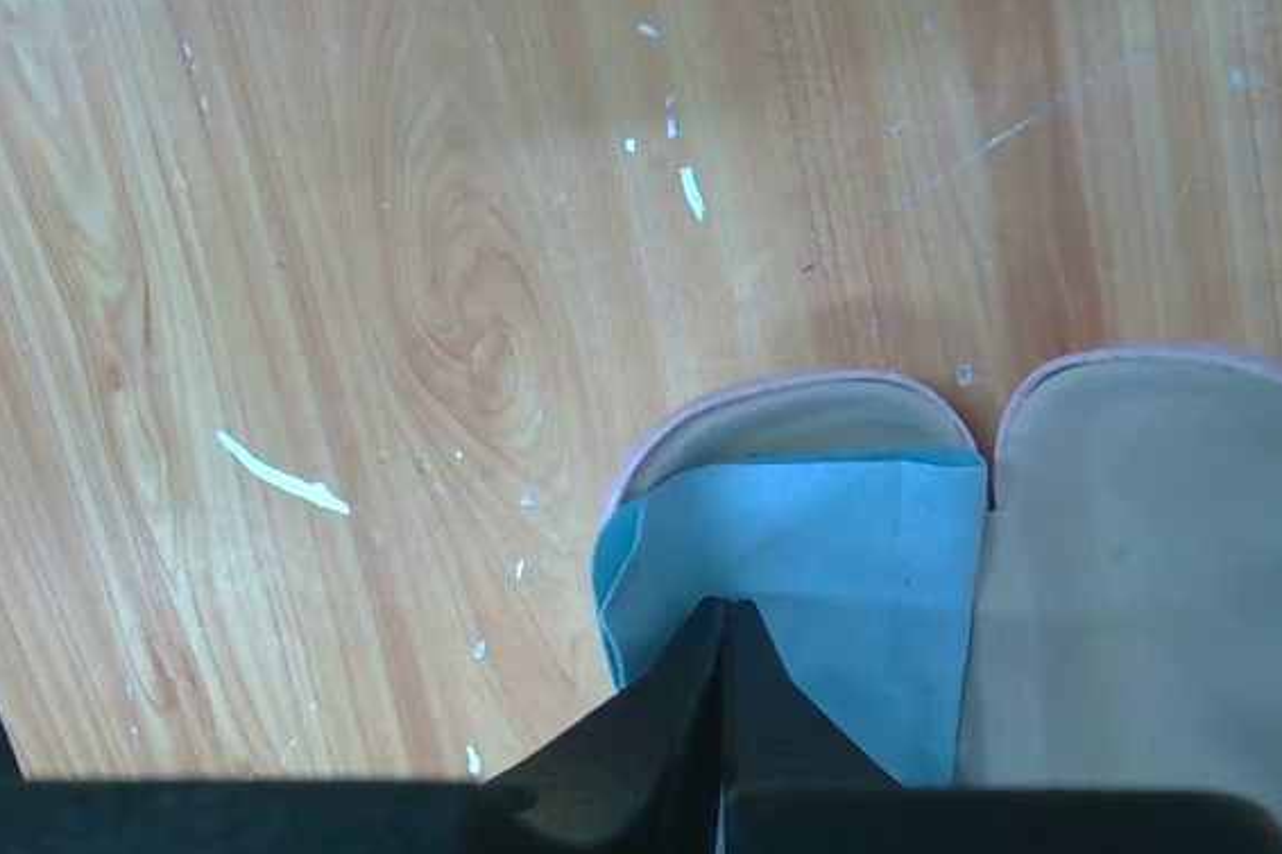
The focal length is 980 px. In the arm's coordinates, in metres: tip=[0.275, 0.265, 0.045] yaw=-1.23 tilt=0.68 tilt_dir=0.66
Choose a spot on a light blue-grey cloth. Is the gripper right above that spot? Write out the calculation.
Light blue-grey cloth: at (836, 540)
Spot straight below the gripper: (772, 568)
Offset right in the image: about 0.016 m
Offset up in the image: about 0.012 m
Image right, in the arm's axes = (cos(yaw), sin(yaw)) = (cos(-1.23), sin(-1.23)) = (0.334, -0.942)
Image up, in the arm's axes = (-sin(yaw), cos(yaw)) = (0.942, 0.334)
Move = offset right * image right + offset up * image up = 0.016 * (0.334, -0.942) + 0.012 * (0.942, 0.334) = (0.017, -0.011) m
New position = tip + move = (0.275, 0.265) + (0.017, -0.011) = (0.292, 0.254) m
Length of the move = sqrt(0.017^2 + (-0.011)^2) = 0.02025 m
Lined up (within 0.02 m)? 0.02025 >= 0.02, so no
